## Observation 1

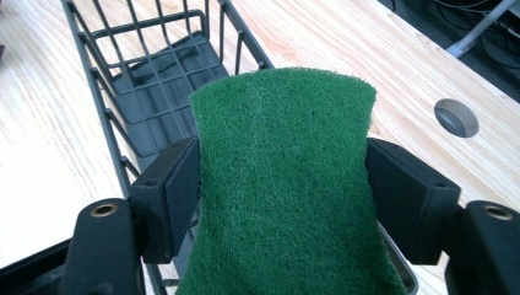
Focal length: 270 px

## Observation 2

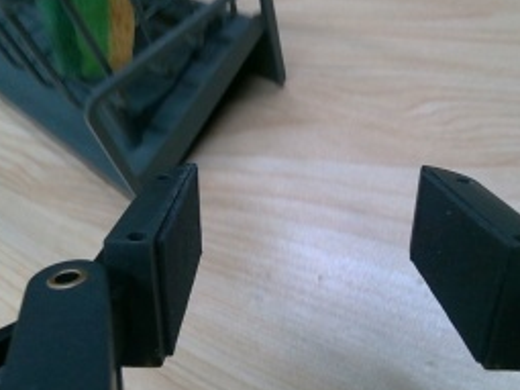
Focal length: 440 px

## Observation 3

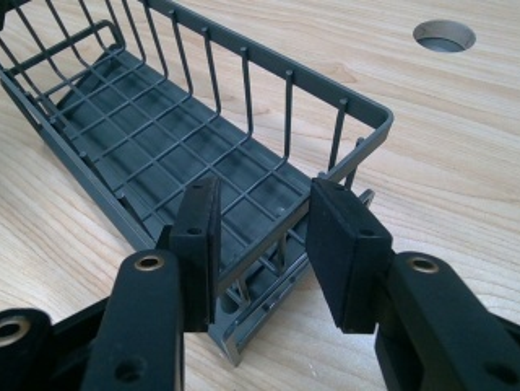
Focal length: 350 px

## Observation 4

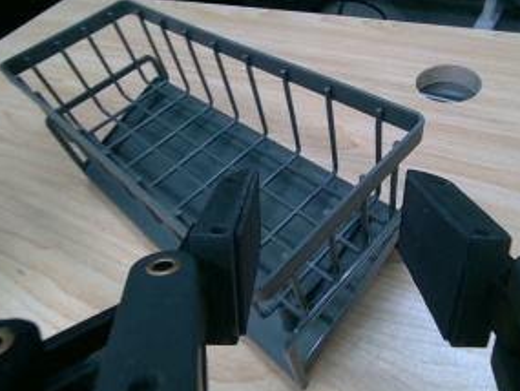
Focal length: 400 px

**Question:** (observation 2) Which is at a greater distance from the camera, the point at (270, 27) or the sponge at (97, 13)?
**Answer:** point at (270, 27)

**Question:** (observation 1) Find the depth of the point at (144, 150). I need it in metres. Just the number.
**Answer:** 0.210

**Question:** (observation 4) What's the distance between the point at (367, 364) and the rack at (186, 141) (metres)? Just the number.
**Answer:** 0.182

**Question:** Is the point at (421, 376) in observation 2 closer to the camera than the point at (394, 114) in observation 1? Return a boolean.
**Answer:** true

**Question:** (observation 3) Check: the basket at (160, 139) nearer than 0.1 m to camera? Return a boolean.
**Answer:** false

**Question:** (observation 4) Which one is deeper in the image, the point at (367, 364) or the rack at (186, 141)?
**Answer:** rack at (186, 141)

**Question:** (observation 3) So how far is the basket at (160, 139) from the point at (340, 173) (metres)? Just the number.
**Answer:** 0.169

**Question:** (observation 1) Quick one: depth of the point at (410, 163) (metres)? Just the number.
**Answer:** 0.078

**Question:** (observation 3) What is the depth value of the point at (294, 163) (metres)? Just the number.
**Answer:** 0.247

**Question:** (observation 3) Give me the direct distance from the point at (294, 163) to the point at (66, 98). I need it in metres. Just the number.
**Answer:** 0.193

